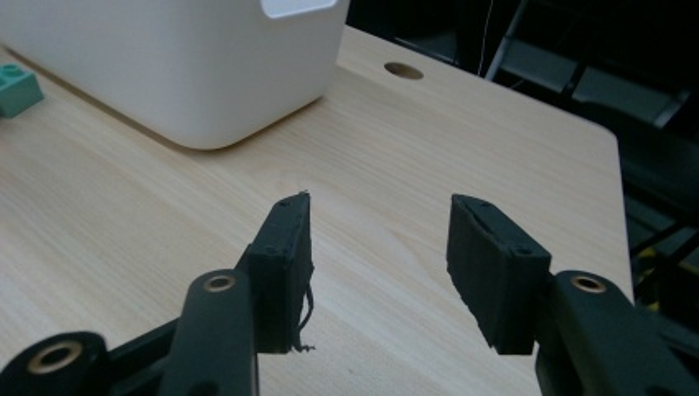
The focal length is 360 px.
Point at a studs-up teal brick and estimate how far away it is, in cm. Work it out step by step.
Location: (20, 91)
Opposite edges: (21, 68), (21, 111)
Size in the image = 111 - 68 = 43 px
Actual size ≈ 2.8 cm
Depth = focal length · actual size / size in the image = 360 · 2.8 / 43 = 23.4 cm
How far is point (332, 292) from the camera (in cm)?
17.8
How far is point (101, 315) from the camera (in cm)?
14.7
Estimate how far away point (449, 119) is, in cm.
35.3
